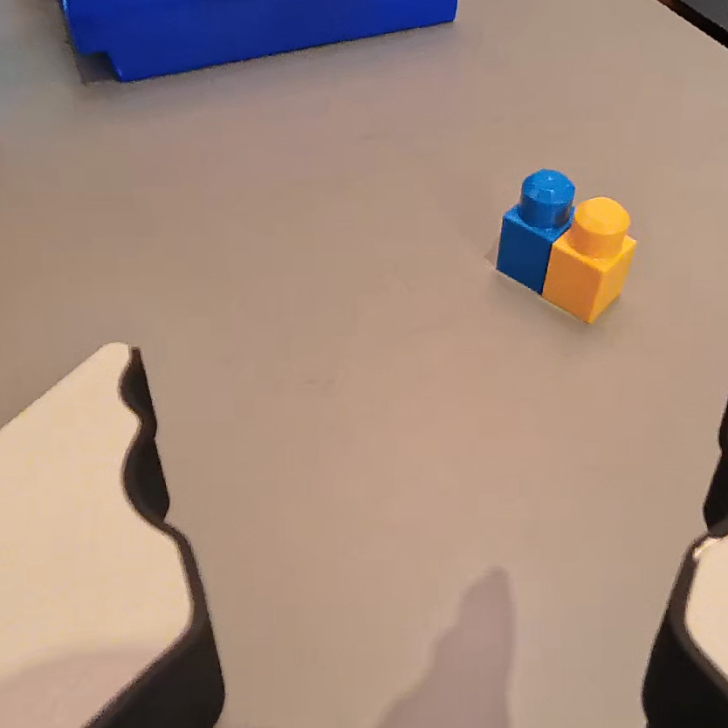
How far back from the lens is the grey table at (326,183)? Tell me briefly.
Maybe 44.7 centimetres.
What depth does the camera see pixel (431,493) at? Tell me briefly.
Around 30.3 centimetres.
Give me the range from the camera to the blue block at (531,233). Tell me briefly.
Depth: 35.5 centimetres.
Which is nearer to the camera, would you say: pixel (693,664) or pixel (605,143)? Answer in a sentence.
Pixel (693,664) is closer.
Determine whether pixel (354,556) is positioned at a distance of less than 56 centimetres from the camera.
yes
how far apart the grey table at (326,183) and the blue block at (531,233)
Answer in a sentence.
I get 14.8 centimetres.
Give the depth of pixel (454,172) relative to the camera. Answer in a sentence.
Pixel (454,172) sits about 44.9 centimetres away.
Measure how far pixel (693,664) and pixel (431,493) are from each other. Answer in a sentence.
I get 24.1 centimetres.
